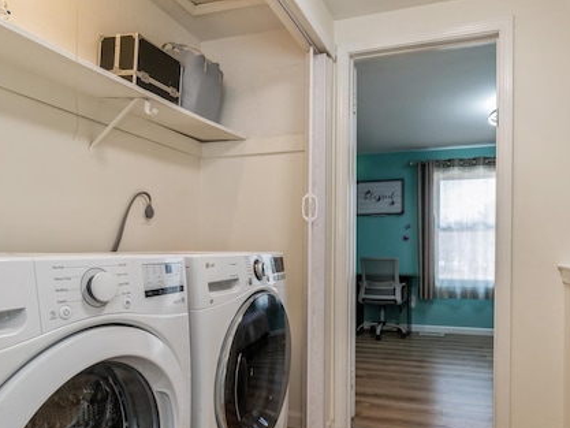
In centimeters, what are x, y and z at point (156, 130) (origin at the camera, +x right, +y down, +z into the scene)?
(-62, -41, 199)

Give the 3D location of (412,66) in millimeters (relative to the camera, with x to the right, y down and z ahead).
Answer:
(880, -1004, 2534)

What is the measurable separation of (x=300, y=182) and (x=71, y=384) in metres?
1.44

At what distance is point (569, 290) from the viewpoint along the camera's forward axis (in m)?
1.48

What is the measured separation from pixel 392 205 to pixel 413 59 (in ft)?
8.24

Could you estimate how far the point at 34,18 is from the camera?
1517mm

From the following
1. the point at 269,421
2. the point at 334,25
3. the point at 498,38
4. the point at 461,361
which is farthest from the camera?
the point at 461,361

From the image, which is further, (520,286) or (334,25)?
(334,25)

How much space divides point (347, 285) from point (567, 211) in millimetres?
1103

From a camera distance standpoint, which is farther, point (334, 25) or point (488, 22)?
point (334, 25)

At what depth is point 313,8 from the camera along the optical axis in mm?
1763

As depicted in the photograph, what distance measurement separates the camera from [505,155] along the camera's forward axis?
1679mm

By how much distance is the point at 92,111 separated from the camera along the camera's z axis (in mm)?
1676

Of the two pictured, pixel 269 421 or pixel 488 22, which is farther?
pixel 488 22

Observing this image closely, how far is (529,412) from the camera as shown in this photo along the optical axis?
156cm

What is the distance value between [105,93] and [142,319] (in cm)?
106

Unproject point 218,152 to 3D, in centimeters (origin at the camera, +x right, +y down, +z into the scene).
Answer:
(-37, -35, 227)

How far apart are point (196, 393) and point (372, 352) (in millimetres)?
2791

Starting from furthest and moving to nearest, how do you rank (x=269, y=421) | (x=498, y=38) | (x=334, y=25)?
(x=334, y=25), (x=498, y=38), (x=269, y=421)

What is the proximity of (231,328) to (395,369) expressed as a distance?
7.36 ft

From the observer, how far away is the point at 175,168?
2.13 meters

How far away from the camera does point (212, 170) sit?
228cm

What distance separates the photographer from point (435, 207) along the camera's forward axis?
438 centimetres
